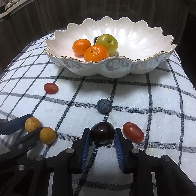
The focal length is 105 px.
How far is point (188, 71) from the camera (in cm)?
46.0
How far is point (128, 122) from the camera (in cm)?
13.7
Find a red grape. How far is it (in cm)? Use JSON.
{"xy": [51, 87], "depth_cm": 16.7}
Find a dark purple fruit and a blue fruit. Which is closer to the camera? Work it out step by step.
Dark purple fruit: at (102, 133), depth ≈ 10.9 cm
Blue fruit: at (104, 106), depth ≈ 14.1 cm
Comparison: 10.9 < 14.1
Closer to the camera: dark purple fruit
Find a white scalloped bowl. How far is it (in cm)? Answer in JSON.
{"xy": [109, 69], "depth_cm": 12.6}
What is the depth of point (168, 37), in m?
0.166
